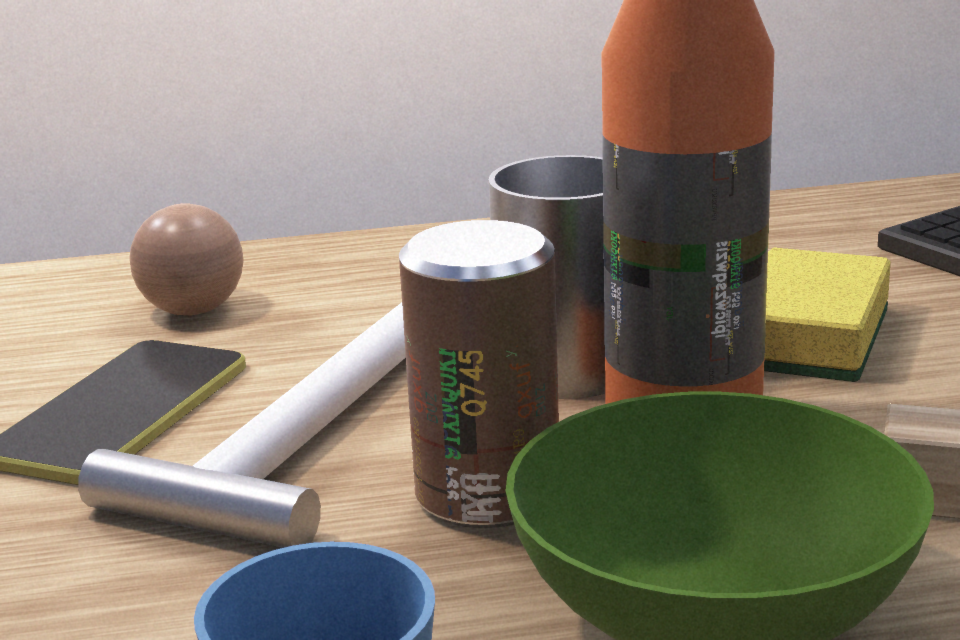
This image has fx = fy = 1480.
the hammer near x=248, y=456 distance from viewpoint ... 674 mm
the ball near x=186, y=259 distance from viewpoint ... 854 mm
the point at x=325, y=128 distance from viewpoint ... 1145 mm
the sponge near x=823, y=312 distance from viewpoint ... 774 mm
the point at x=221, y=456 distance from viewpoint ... 666 mm
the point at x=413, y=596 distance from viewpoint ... 465 mm
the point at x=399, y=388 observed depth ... 785 mm
